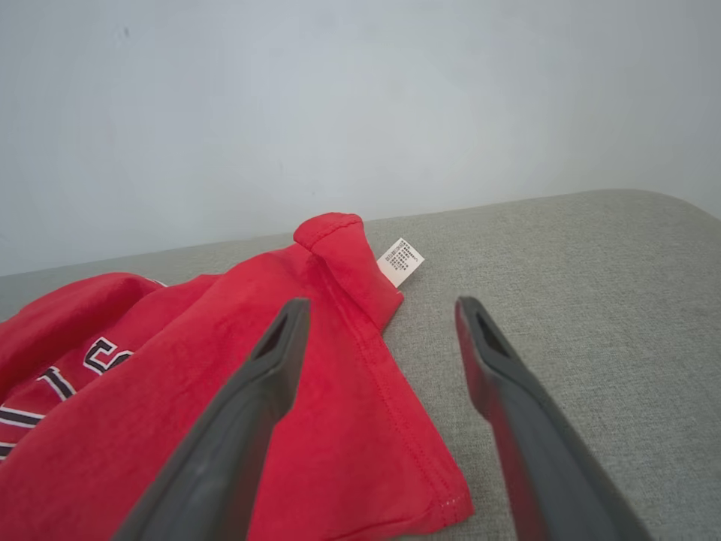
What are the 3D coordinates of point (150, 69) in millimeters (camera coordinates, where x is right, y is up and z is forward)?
(-267, 256, 507)

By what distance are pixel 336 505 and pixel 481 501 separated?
0.06 meters

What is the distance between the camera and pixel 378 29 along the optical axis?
460 millimetres

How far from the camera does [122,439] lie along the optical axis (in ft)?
0.57

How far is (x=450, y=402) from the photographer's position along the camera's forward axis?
0.19 metres

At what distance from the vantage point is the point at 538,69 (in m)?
0.46

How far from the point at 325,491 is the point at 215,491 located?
0.12 m

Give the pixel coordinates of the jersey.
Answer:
[140,361]

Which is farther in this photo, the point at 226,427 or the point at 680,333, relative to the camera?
the point at 680,333

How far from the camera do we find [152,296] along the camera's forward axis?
26.3 cm

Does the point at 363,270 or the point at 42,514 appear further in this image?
the point at 363,270

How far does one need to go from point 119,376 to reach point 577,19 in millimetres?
572

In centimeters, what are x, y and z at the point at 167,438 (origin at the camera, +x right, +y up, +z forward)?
(-9.3, -8.1, 17.7)

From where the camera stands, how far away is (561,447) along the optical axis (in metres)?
0.06

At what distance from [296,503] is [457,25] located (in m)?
0.51

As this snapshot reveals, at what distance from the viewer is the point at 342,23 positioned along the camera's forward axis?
1.513 feet

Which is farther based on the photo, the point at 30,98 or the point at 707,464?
the point at 30,98

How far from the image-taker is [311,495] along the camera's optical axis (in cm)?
15.9
